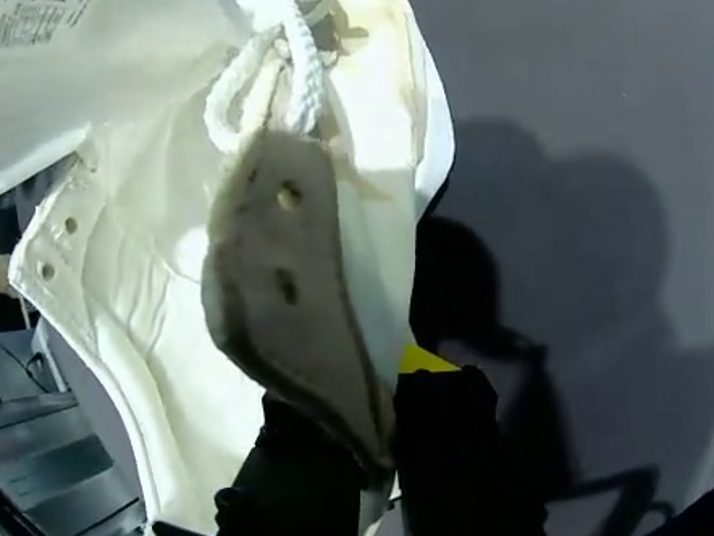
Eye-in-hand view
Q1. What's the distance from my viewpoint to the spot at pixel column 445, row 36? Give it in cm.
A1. 16.6

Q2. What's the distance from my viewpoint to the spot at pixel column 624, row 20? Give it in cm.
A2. 13.0

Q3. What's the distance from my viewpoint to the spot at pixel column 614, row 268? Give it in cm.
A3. 15.2

